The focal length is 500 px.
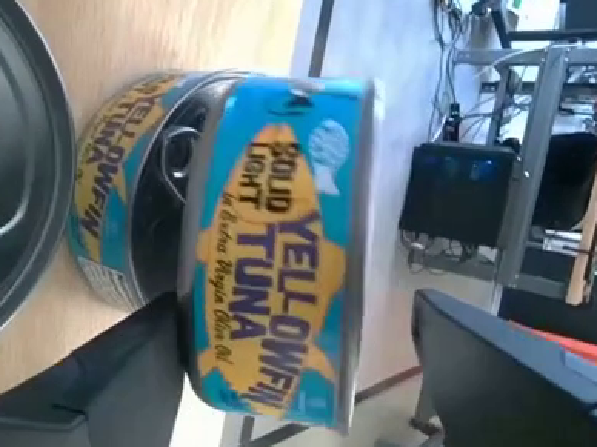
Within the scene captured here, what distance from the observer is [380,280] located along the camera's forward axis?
2.566 meters

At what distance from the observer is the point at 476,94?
3.143 m

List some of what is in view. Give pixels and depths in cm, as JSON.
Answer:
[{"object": "blue yellowfin tuna tin", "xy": [274, 240], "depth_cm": 9.0}]

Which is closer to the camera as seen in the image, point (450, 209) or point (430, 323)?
point (430, 323)

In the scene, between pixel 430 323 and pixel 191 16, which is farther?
pixel 191 16

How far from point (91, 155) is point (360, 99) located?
0.245 feet

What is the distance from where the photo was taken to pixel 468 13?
2836mm

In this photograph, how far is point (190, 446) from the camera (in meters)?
0.205

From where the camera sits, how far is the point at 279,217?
9.0 centimetres

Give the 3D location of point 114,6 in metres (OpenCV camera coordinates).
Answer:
(-0.053, -0.062, 0.139)

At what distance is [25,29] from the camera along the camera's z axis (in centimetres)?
9.2

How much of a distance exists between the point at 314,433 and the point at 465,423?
8.092ft

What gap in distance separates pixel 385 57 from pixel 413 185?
0.710 meters

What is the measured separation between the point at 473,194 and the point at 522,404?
256.2 centimetres

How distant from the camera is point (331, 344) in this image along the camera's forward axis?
0.093 m

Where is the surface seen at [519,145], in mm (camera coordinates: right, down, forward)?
(1151, -411, 2707)

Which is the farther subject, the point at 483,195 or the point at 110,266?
the point at 483,195

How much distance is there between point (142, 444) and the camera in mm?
74
